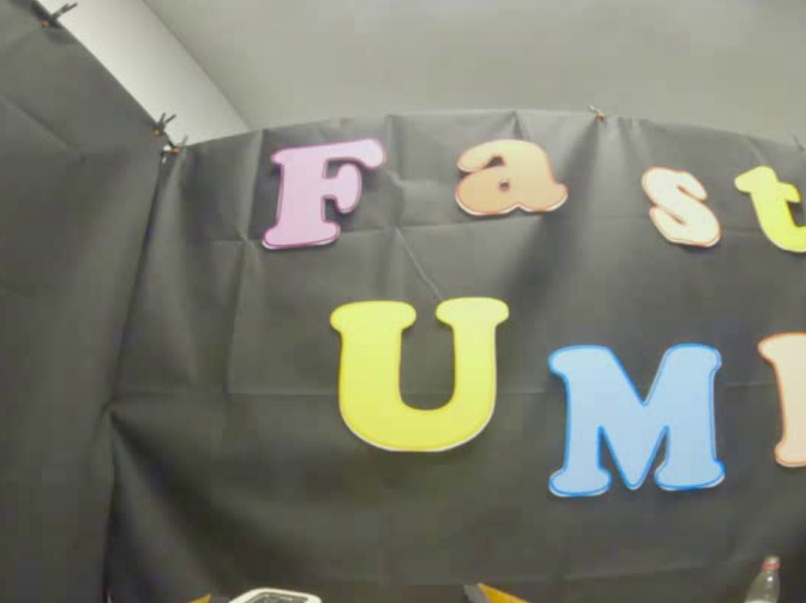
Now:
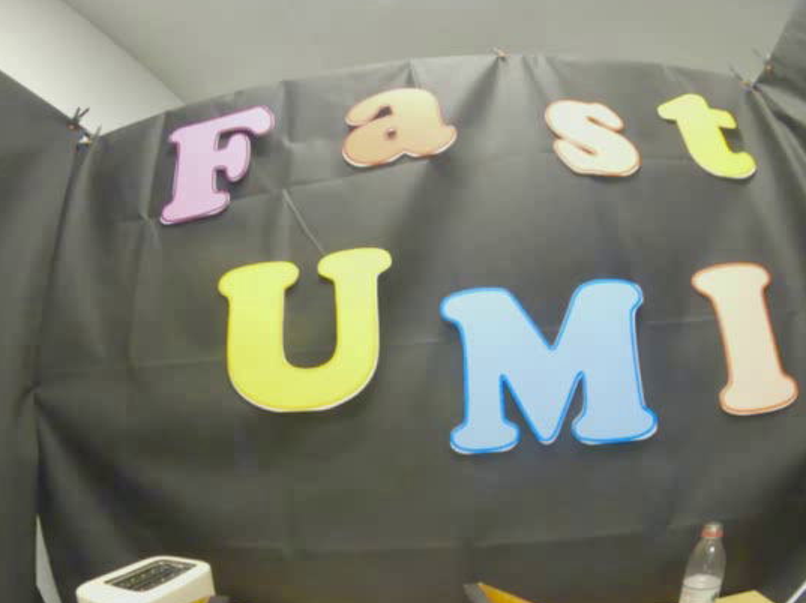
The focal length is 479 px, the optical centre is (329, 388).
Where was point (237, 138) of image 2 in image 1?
[347, 169]
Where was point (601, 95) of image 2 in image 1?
[687, 163]
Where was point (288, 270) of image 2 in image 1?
[406, 312]
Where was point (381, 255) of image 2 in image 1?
[499, 306]
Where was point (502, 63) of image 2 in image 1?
[601, 123]
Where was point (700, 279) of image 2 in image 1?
[765, 346]
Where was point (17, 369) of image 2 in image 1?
[97, 383]
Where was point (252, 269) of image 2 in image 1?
[368, 306]
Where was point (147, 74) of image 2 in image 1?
[215, 88]
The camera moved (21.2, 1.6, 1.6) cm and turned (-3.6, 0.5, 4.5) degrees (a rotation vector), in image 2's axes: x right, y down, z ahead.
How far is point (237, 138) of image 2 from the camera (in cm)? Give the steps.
Match in image 1: (347, 169)
Lens distortion: too large to triangulate
Estimated depth ≈ 103.6 cm
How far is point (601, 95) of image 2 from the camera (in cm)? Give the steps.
Match in image 1: (687, 163)
Lens distortion: too large to triangulate
Estimated depth ≈ 80.1 cm
